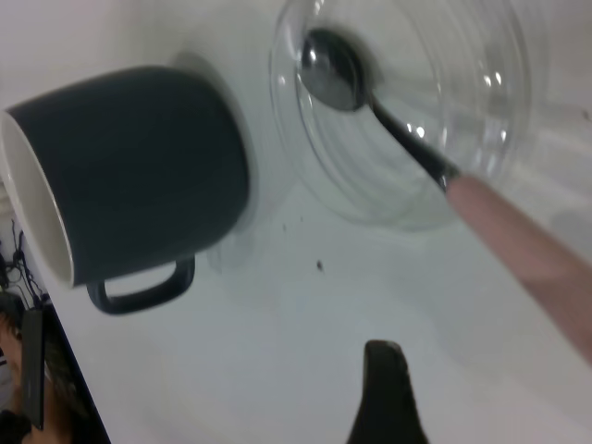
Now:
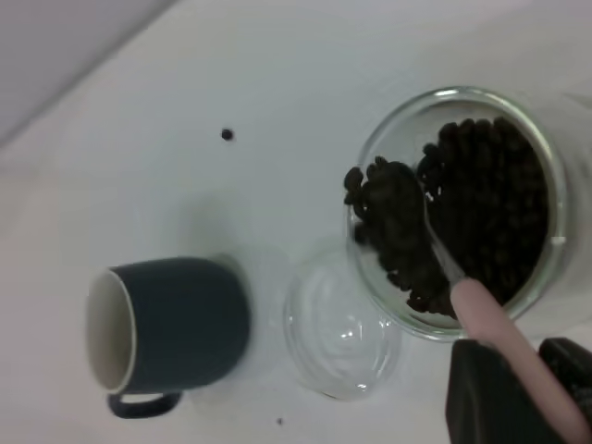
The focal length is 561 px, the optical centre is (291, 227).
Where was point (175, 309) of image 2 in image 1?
[112, 143]
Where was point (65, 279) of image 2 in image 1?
hidden
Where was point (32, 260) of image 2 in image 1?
hidden
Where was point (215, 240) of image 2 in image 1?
[169, 40]
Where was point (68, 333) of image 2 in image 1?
hidden
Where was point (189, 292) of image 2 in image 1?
[131, 115]
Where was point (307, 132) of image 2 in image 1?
out of view
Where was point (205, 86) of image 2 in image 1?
out of view
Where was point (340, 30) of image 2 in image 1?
out of view
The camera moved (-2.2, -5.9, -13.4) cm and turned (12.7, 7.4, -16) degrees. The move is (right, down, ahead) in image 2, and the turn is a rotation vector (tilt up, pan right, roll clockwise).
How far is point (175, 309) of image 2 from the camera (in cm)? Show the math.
Same point in image 1: (112, 143)
Lens distortion: small
Without the rotation = (112, 143) rotated by (-12.7, -7.4, 16) degrees = (47, 208)
Shift in x = 47 - 175 = -128 px
Pixels from centre = 47 - 291 = -244 px
Depth = (focal length * move right - pixels from centre * move ahead) / shift = (561 * (-2.2) - (-244) * (-13.4)) / (-128) = (-1234.2 - 3269.6) / (-128) = -4503.8 / (-128) = 35.2 cm
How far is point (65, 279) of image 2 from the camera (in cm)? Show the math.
Same point in image 1: hidden, so can't triangulate
Estimated depth: about 64.0 cm
